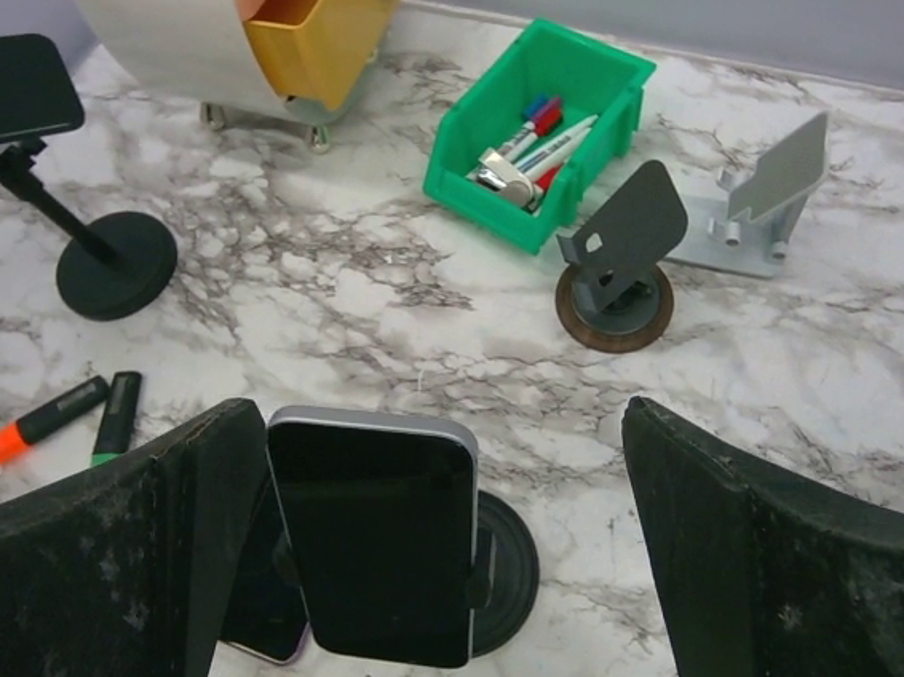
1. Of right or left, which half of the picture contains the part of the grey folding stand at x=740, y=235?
right
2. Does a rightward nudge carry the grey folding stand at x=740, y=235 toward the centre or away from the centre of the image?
away from the centre
